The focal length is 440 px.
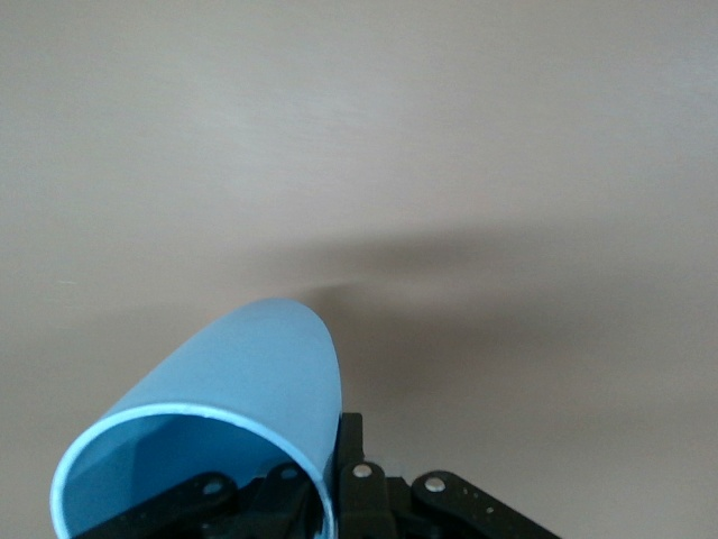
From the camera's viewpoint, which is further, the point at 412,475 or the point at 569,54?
the point at 412,475

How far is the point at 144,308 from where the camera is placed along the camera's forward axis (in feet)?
1.023

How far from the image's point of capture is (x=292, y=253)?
1.003ft

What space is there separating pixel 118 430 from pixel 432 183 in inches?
9.20

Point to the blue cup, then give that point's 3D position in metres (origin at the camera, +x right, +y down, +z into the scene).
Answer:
[224, 410], at (-0.033, 0.032, 0.102)

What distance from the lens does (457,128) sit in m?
0.289

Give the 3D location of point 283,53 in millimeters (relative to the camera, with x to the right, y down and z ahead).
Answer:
(-50, -140, 274)

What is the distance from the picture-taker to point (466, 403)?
0.338 meters

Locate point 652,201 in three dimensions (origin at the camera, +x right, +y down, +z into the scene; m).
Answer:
(0.204, -0.051, 0.303)

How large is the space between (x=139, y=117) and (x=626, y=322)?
1.224ft

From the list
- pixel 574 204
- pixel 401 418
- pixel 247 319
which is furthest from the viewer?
pixel 401 418

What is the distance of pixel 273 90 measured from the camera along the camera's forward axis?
0.280 metres

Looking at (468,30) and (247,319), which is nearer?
(247,319)

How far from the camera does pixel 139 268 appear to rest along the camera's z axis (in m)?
0.305

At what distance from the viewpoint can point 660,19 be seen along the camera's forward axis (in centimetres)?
27.6

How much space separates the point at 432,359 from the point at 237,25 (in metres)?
0.263

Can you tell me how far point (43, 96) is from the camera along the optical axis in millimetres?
276

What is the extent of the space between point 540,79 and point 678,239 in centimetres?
15.4
